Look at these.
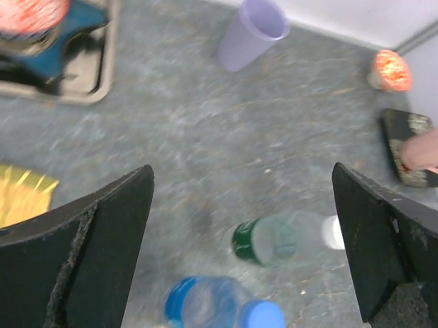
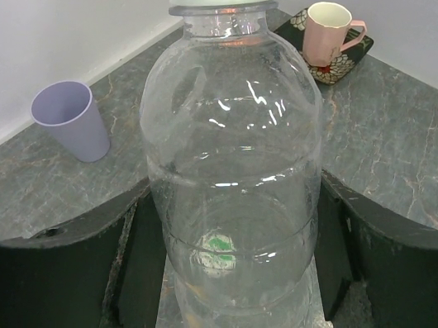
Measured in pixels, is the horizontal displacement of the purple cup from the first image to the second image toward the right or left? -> left
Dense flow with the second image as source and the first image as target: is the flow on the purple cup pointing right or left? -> right
